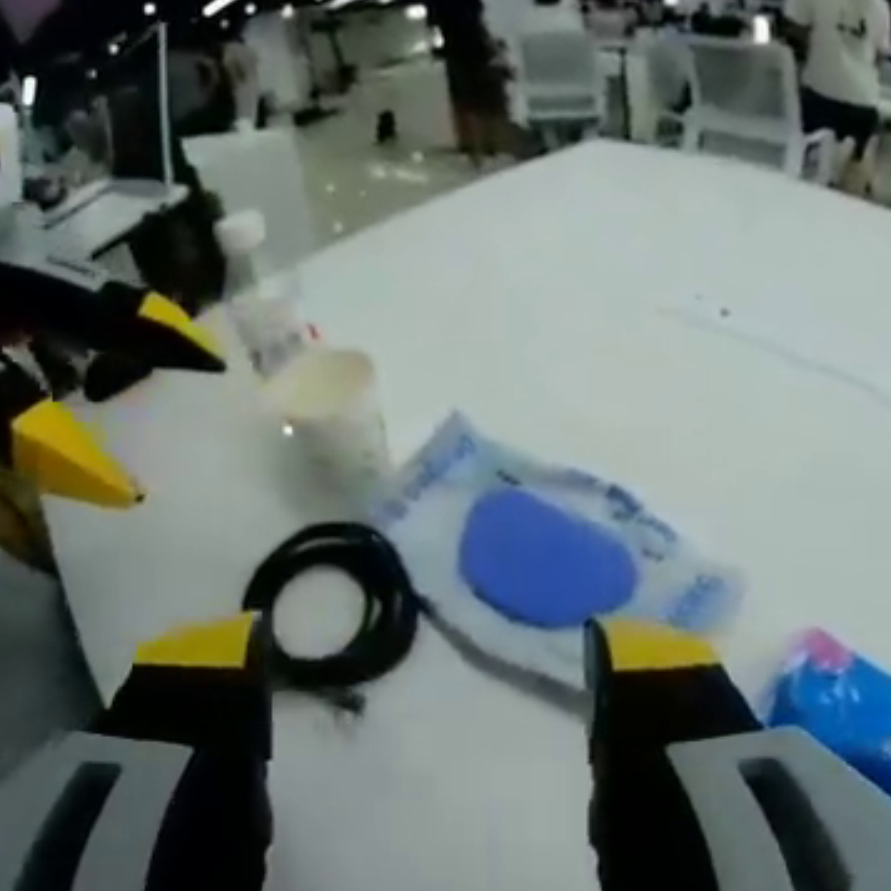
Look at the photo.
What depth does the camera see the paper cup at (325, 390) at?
about 0.328 m
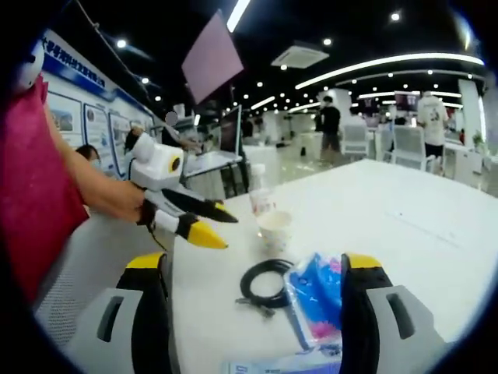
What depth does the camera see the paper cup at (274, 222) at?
about 0.318 m
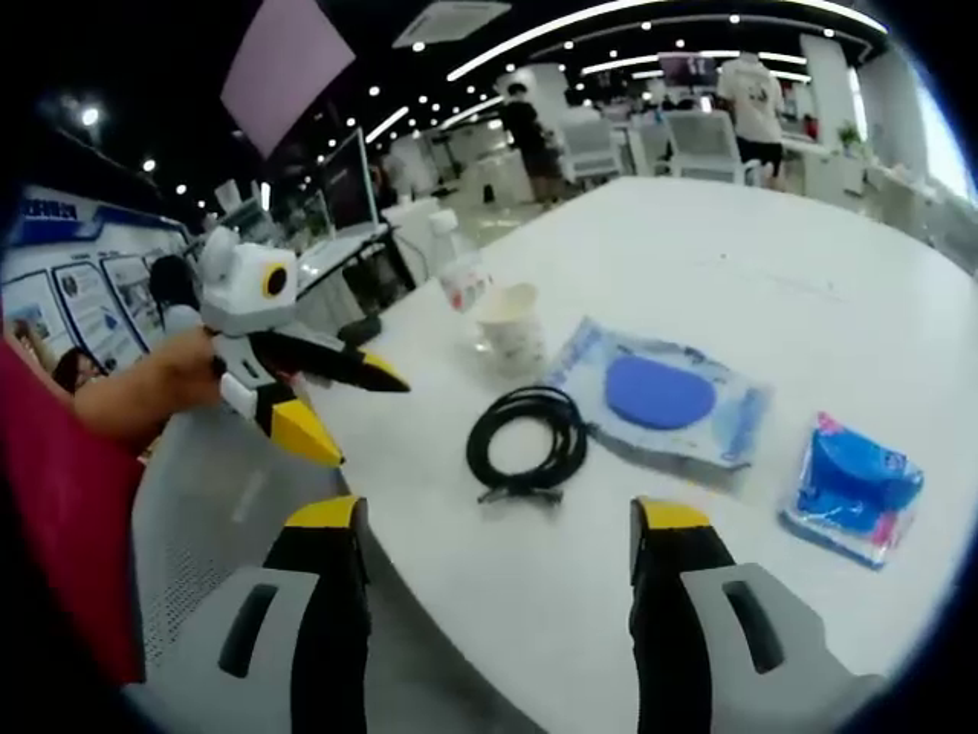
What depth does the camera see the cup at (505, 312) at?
about 0.320 m
